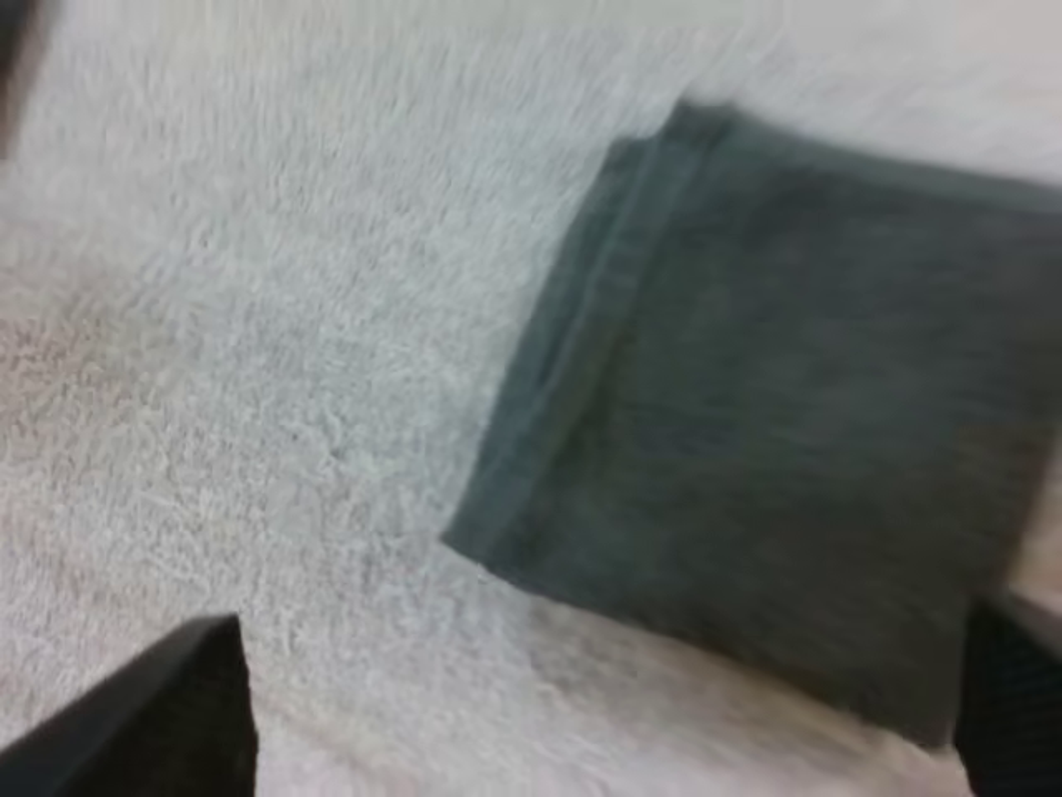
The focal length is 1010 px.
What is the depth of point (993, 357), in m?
0.272
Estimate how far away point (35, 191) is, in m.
0.360
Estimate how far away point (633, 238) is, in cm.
30.2
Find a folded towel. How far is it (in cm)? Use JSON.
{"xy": [779, 482], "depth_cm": 28.0}
